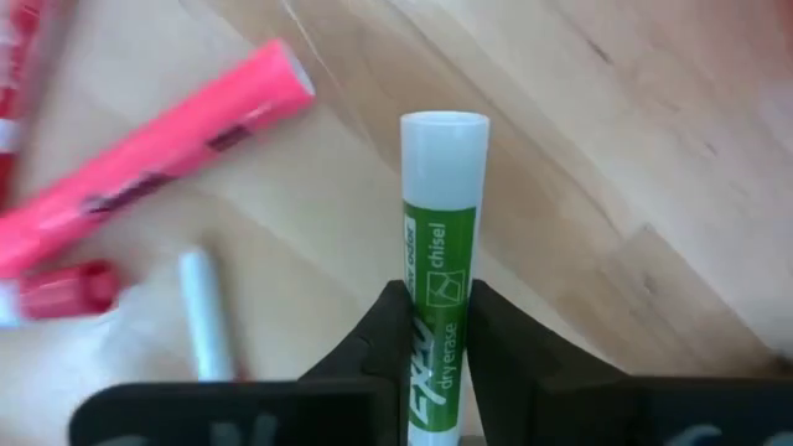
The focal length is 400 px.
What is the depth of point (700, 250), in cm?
13.6
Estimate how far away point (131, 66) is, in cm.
11.9
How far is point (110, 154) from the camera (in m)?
0.113
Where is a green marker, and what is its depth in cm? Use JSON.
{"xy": [444, 135], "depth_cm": 8.0}
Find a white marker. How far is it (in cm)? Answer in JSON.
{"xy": [196, 268], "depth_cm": 13.3}
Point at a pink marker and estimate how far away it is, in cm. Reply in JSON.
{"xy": [260, 94], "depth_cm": 10.6}
